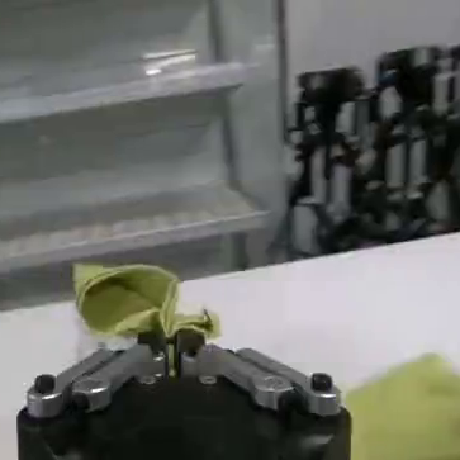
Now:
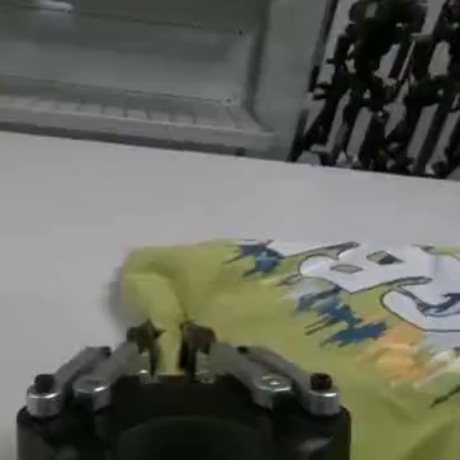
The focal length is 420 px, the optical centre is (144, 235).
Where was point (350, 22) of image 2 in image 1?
[301, 90]
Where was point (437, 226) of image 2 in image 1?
[441, 302]
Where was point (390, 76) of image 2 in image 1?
[352, 134]
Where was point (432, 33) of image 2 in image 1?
[374, 86]
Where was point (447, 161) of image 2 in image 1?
[429, 179]
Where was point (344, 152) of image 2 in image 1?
[332, 204]
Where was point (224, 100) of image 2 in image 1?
[210, 182]
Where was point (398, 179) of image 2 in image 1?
[392, 250]
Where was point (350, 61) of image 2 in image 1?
[311, 125]
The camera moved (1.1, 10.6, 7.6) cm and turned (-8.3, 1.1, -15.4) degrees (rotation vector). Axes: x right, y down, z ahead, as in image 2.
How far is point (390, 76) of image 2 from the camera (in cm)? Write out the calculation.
In image 1: (352, 134)
Lens distortion: small
Without the rotation = (352, 134) rotated by (8.3, -1.1, 15.4) degrees = (377, 130)
Parallax in y = 130 - 76 = 54 px
Pixels from centre = 130 - 235 = -105 px
Depth = (focal length · move down - pixels from centre · move ahead) / parallax = (420 · 10.6 - (-105) · 7.6) / 54 = (4452 - (-798)) / 54 = 5250 / 54 = 97.2 cm
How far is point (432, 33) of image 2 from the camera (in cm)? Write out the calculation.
In image 1: (374, 86)
Lens distortion: small
Without the rotation = (374, 86) rotated by (8.3, -1.1, 15.4) degrees = (416, 87)
Parallax in y = 87 - 33 = 54 px
Pixels from centre = 87 - 235 = -148 px
Depth = (focal length · move down - pixels from centre · move ahead) / parallax = (420 · 10.6 - (-148) · 7.6) / 54 = (4452 - (-1124.8)) / 54 = 5576.8 / 54 = 103.3 cm
